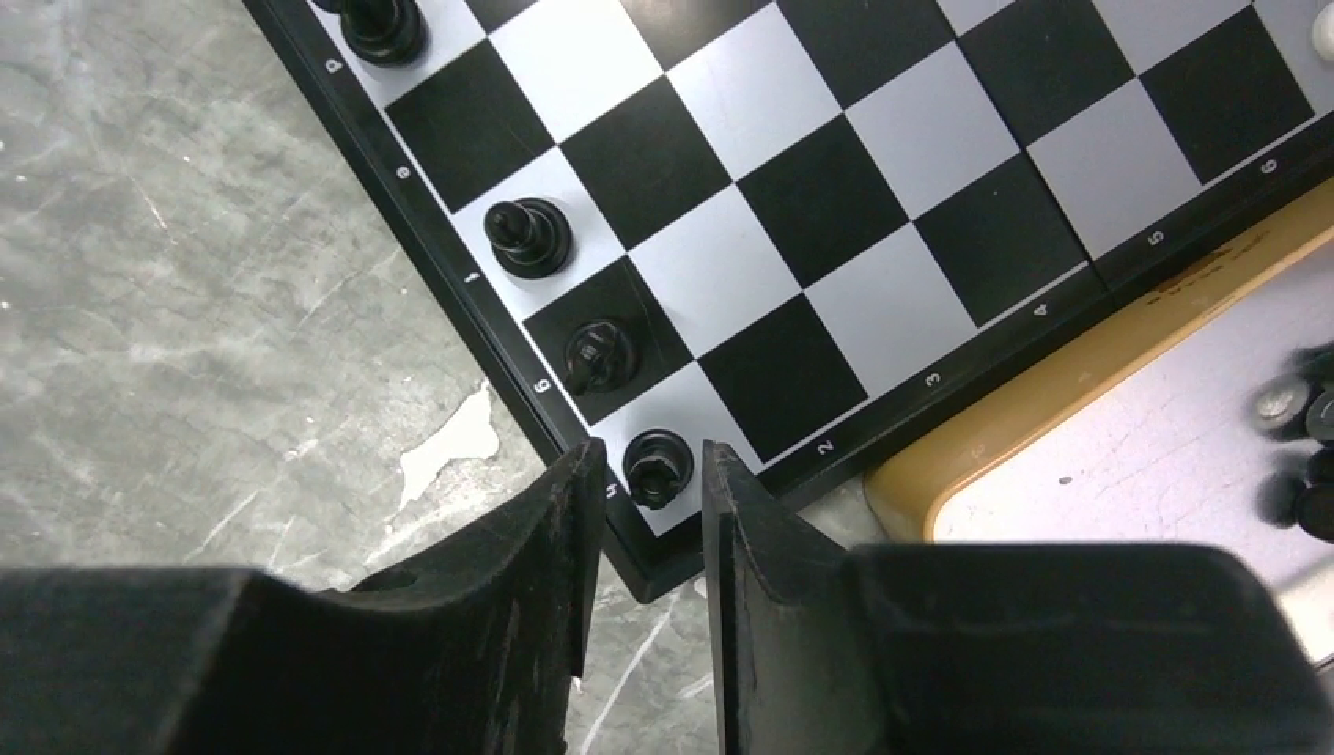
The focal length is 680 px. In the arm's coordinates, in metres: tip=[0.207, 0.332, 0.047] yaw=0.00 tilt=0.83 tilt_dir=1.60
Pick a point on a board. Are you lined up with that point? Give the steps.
Board: pixel (873, 187)
Spot straight below the gripper: (659, 447)
Error right in the image ≈ 0.052 m
Error up in the image ≈ 0.064 m
Image right, in the arm's axes = (cos(yaw), sin(yaw)) = (cos(0.00), sin(0.00)) = (1.000, 0.000)
Image up, in the arm's axes = (-sin(yaw), cos(yaw)) = (0.000, 1.000)
Move = error right × image right + error up × image up = 0.052 × (1.000, 0.000) + 0.064 × (0.000, 1.000) = (0.052, 0.064) m
Goal = tip + move = (0.207, 0.332) + (0.052, 0.064) = (0.259, 0.396) m
Length of the move = √(0.052² + 0.064²) = 0.082 m
Lined up (within 0.02 m)? 0.082 ≥ 0.02, so no
